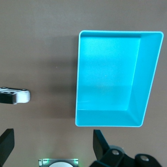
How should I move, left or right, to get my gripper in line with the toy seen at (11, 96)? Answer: left
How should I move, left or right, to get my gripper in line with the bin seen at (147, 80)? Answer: right
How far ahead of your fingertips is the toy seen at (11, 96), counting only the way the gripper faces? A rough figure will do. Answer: I'd say 31 centimeters.
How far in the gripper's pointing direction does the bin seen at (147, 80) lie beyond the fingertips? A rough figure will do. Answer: Roughly 28 centimeters.
